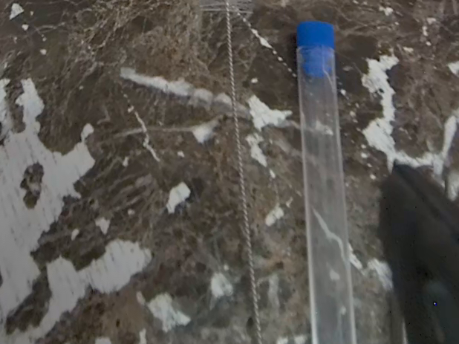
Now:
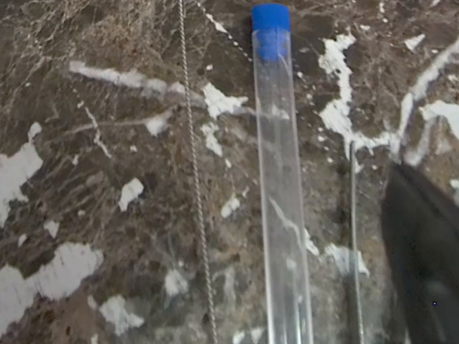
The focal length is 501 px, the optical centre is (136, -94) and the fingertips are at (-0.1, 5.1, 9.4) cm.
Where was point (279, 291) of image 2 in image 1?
[322, 301]
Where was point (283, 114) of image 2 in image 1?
[326, 130]
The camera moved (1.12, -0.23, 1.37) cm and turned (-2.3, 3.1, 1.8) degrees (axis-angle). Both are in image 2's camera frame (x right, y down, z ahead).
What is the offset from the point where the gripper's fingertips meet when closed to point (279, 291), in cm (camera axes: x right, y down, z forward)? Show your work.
Match in image 1: (322, 301)
Lens distortion: small
With the camera's turn undone = (322, 301) rotated by (2.3, -3.1, -1.8) degrees = (298, 257)
Shift in y = 257 - 291 = -34 px
Pixels from centre = 257 - (-94) = 351 px
Depth = (focal length * move down - pixels from centre * move ahead) / shift = (501 * (-0.23) - 351 * 1.37) / (-34) = (-115.23 - 480.87) / (-34) = -596.1 / (-34) = 17.5 cm
Right of the camera ~ 5.0 cm
Down from the camera ~ 12.6 cm
From the fingertips = (right, down, depth) - fingertips = (5.0, 12.6, 17.5) - (-0.1, 5.1, 9.4) = (5.1, 7.5, 8.1) cm
Between the fingers? no
